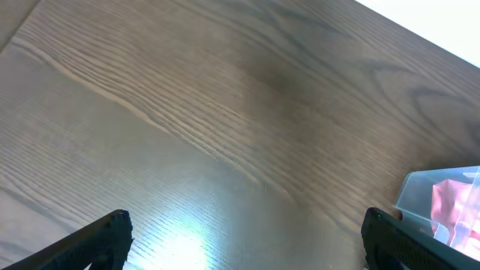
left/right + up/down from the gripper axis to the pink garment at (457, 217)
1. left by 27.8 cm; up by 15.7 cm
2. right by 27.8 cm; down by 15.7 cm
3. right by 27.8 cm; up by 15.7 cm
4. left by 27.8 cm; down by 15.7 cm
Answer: 2. right by 27.8 cm; down by 15.7 cm
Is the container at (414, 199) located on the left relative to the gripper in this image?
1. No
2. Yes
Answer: 1. No
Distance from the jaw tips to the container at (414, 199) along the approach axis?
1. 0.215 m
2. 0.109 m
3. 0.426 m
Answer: 1. 0.215 m
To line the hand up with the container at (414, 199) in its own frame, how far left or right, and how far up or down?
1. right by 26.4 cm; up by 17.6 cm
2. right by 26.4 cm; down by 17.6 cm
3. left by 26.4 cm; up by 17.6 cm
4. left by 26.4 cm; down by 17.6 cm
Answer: 2. right by 26.4 cm; down by 17.6 cm
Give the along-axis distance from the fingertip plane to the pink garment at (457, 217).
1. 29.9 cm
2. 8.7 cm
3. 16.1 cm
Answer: 3. 16.1 cm
